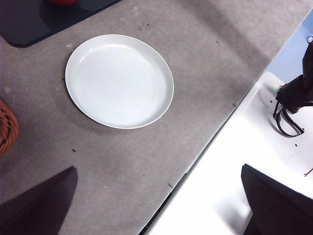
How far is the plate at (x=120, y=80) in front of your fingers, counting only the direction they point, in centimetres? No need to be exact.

around 29 cm

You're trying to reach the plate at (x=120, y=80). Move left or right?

left

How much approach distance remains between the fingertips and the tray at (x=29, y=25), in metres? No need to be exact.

around 0.31 m

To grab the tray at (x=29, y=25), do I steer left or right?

left

